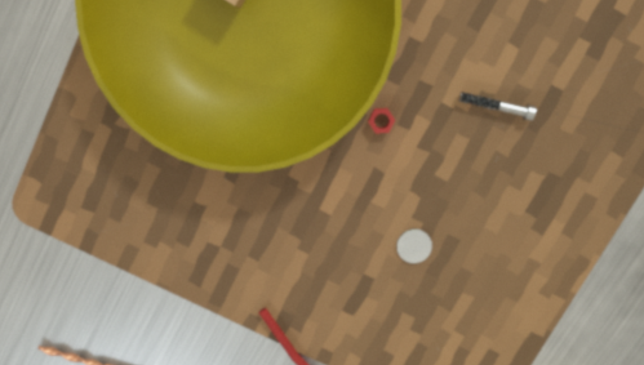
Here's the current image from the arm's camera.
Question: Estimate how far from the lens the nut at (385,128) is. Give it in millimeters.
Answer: roughly 380 millimeters

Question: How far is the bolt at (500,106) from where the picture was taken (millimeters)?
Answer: roughly 376 millimeters

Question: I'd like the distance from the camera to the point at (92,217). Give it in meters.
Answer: roughly 0.400 meters

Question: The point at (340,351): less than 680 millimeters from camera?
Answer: yep

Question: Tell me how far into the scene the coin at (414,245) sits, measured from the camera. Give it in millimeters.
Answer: roughly 398 millimeters

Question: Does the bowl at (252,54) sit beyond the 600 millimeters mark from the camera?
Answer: nope

